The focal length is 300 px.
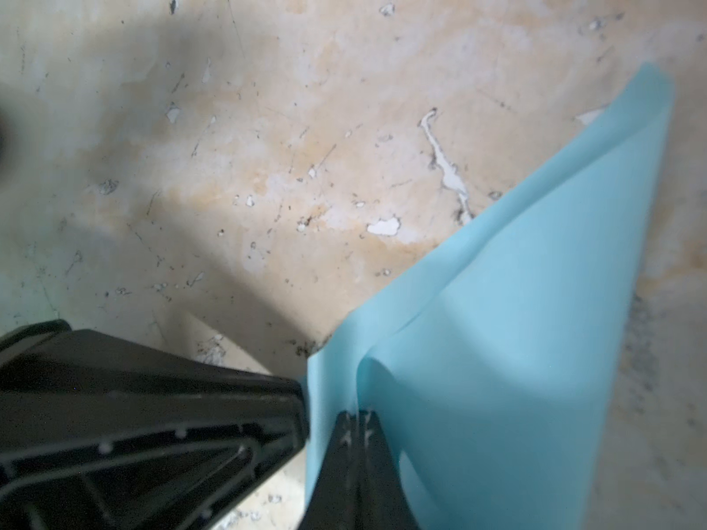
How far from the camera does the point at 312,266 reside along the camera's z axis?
10.6 centimetres

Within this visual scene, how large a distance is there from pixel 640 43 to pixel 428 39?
53 millimetres

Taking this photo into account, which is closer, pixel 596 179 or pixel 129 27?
pixel 596 179

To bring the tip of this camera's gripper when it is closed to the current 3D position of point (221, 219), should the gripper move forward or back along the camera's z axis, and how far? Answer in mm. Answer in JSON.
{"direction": "forward", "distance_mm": 25}

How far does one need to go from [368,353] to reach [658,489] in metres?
0.08

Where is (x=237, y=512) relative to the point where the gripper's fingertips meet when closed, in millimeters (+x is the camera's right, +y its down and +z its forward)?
(-46, 44, 24)

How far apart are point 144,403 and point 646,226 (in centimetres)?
12.8

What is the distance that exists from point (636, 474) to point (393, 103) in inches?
4.50

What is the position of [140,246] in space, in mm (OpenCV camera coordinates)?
(-103, -9, 140)

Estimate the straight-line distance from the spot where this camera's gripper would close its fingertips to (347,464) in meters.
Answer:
0.02

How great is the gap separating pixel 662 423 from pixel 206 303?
14.7cm

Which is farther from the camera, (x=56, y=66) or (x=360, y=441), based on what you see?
(x=56, y=66)

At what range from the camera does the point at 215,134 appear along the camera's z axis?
0.12 metres

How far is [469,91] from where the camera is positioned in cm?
8.7

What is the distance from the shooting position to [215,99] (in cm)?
12.3

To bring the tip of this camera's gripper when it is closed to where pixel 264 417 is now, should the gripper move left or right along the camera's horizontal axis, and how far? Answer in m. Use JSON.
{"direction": "left", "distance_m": 0.022}

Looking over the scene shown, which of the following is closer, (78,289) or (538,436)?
(538,436)

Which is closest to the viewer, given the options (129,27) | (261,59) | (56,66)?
(261,59)

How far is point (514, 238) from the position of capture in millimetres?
82

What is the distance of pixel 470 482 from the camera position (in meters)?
0.09

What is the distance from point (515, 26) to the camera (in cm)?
8.3

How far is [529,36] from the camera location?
8.2 centimetres

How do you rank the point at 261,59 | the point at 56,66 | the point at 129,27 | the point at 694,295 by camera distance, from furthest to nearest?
the point at 56,66
the point at 129,27
the point at 261,59
the point at 694,295

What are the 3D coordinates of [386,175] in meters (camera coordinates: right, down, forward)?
(0.011, -0.027, 0.096)

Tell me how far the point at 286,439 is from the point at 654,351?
3.78 inches

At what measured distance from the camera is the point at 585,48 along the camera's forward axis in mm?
77

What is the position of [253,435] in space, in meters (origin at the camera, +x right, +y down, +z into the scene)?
(-0.027, 0.042, 0.079)
